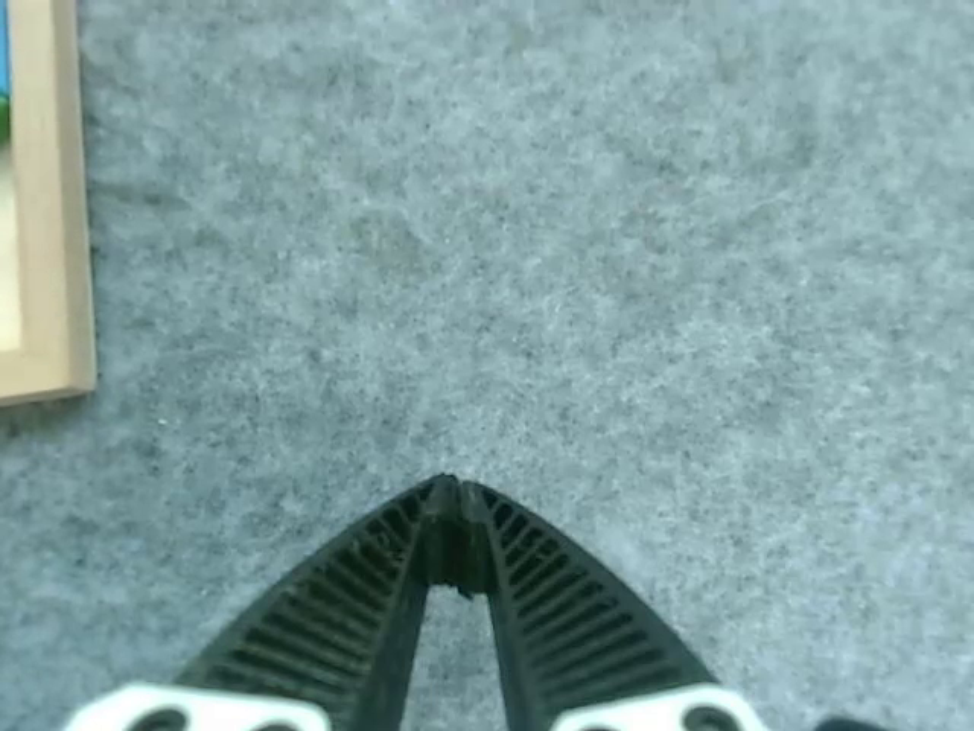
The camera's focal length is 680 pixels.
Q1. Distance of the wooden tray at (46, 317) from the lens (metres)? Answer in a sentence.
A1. Its depth is about 0.132 m.

